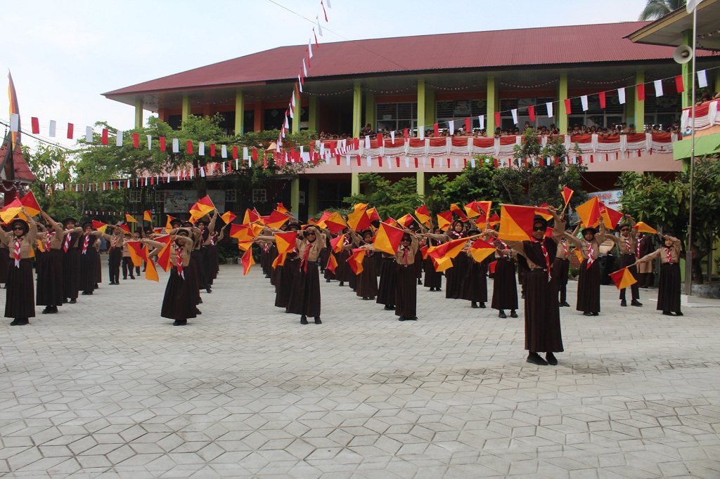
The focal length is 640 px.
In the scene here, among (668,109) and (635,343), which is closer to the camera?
(635,343)

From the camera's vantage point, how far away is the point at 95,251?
16.9m

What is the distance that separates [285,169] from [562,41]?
46.9ft

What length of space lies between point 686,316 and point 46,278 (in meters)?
12.3

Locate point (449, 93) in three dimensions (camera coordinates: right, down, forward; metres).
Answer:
(4.33, -7.07, 30.77)

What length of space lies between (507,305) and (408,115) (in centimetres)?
2067

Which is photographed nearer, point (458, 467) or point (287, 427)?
point (458, 467)

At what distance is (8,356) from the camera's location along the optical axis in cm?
786

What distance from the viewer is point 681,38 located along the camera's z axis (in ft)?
66.4

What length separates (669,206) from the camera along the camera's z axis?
15.4 metres

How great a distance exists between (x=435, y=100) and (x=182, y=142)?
1270cm

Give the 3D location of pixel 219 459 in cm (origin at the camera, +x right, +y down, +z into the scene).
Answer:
(-100, 156, 452)

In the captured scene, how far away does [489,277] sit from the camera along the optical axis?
69.2ft

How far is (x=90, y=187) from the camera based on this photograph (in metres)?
28.6

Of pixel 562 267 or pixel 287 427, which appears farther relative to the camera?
pixel 562 267

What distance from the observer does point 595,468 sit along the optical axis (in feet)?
14.3

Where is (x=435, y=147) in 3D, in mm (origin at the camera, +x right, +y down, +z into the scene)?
(3075, -3733, 25938)

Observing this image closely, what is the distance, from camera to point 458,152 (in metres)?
25.9

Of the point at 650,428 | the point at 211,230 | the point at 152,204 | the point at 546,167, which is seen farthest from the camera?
the point at 152,204

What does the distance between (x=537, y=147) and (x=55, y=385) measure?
17.9m

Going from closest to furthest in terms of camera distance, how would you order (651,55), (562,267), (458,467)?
(458,467), (562,267), (651,55)

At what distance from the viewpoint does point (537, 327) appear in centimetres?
750

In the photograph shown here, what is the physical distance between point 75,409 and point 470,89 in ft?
89.6
